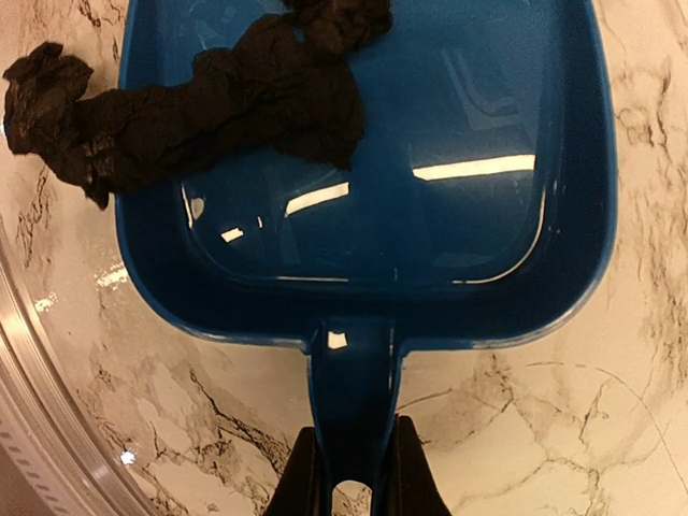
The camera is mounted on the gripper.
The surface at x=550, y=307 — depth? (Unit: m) I'd estimate 0.07m.
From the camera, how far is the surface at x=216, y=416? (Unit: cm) Estimated at 12cm.
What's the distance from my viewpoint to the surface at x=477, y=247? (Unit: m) That's 0.09m.
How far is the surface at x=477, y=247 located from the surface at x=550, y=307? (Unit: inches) Best guess: 1in.
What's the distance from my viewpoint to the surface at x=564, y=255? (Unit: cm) That's 8cm.
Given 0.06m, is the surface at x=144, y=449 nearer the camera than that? no
